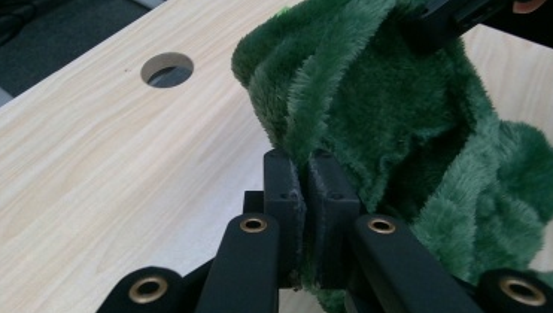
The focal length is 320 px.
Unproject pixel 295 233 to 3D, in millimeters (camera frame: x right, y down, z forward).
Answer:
(5, 19, 82)

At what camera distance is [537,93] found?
0.983 feet

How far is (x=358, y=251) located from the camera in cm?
7.0

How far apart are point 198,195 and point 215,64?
0.139m

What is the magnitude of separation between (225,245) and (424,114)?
12.8cm

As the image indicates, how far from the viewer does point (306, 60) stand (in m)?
0.107

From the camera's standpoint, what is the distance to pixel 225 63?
0.310 m

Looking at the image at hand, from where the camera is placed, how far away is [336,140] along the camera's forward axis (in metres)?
0.146

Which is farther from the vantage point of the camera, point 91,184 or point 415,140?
point 91,184

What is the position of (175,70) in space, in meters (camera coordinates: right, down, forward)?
(-0.101, -0.085, 0.318)

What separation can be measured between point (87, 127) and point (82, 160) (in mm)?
33

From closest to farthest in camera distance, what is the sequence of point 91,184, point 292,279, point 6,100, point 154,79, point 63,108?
point 292,279 → point 91,184 → point 63,108 → point 154,79 → point 6,100

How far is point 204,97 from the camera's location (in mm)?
285

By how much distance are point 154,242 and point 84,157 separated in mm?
95

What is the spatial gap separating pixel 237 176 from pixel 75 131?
0.467ft

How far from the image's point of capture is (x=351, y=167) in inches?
6.16

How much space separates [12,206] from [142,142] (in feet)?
0.322

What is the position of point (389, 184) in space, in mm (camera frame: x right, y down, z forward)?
(59, 14, 171)

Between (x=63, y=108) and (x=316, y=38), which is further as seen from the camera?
(x=63, y=108)

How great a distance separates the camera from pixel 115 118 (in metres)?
0.269

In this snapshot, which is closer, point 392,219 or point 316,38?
point 392,219

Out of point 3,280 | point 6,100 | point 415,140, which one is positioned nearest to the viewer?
point 415,140

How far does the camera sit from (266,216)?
0.076 m
